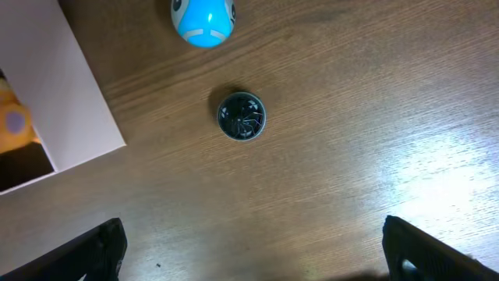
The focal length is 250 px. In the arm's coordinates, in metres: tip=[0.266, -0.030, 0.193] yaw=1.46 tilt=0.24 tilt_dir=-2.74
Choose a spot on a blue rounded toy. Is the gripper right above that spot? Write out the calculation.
Blue rounded toy: at (203, 18)
Going straight down, the gripper lands at: (269, 132)
Error right in the image ~ -0.057 m
Error up in the image ~ 0.110 m
Image right, in the arm's axes = (cos(yaw), sin(yaw)) = (cos(1.46), sin(1.46)) = (0.111, 0.994)
Image up, in the arm's axes = (-sin(yaw), cos(yaw)) = (-0.994, 0.111)
Move = error right * image right + error up * image up = -0.057 * (0.111, 0.994) + 0.110 * (-0.994, 0.111) = (-0.116, -0.044) m
New position = tip + move = (0.266, -0.030) + (-0.116, -0.044) = (0.150, -0.074) m
Distance to move = sqrt((-0.116)**2 + (-0.044)**2) = 0.124 m
Lined up (within 0.02 m)? 0.124 >= 0.02, so no
